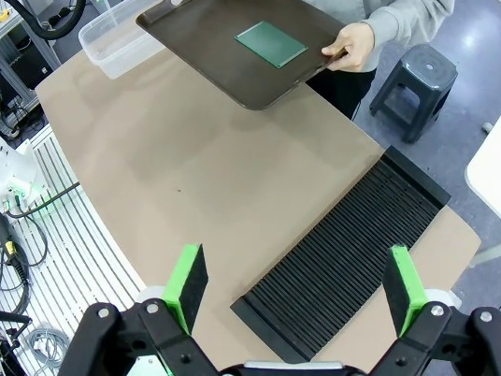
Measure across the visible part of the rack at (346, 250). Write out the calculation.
Real size ~ 18.0 cm
Edges: (314, 226), (377, 288)
Size in pixels = sqrt((377 - 314)**2 + (288 - 226)**2) = 88 px
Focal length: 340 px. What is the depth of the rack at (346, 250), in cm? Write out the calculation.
Distance = focal length * real size / size in pixels = 340 * 18.0 / 88 = 69.5 cm
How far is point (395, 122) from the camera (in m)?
1.826
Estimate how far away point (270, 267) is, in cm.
65.1
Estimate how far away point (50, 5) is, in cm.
222.1
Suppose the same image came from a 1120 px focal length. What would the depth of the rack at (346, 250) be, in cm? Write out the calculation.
Distance = focal length * real size / size in pixels = 1120 * 18.0 / 88 = 229.1 cm
